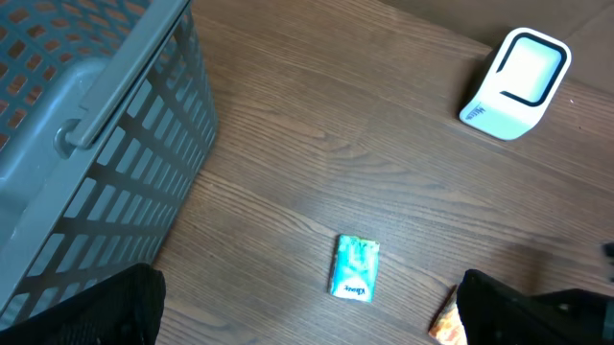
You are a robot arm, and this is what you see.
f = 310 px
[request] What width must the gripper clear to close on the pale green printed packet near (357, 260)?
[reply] around 2 inches
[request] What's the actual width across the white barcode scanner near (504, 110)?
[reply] around 4 inches
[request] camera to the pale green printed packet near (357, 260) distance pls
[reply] around 15 inches
